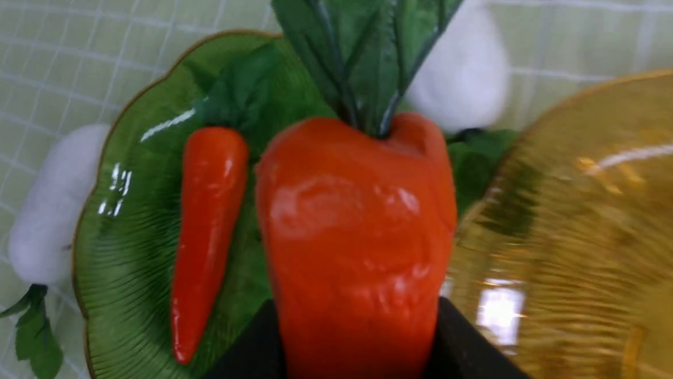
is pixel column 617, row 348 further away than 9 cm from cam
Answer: Yes.
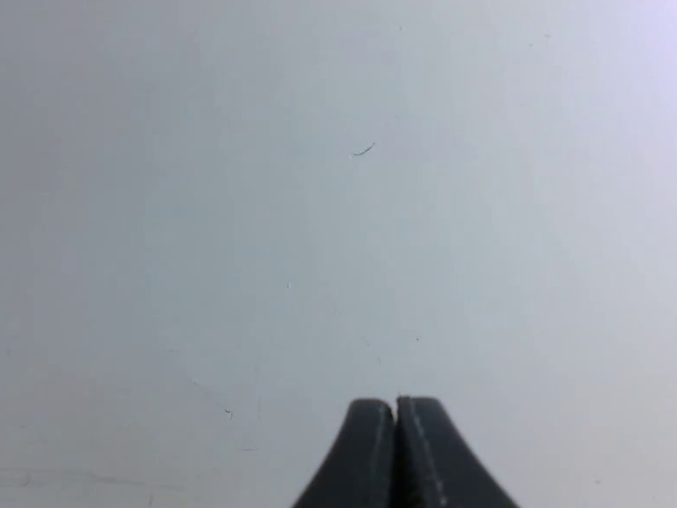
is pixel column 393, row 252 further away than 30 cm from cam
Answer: Yes.
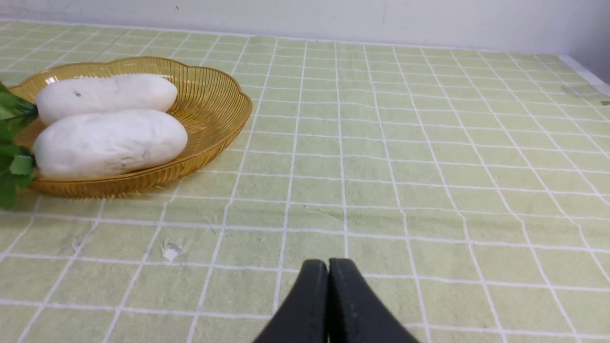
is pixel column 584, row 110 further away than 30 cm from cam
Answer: Yes.
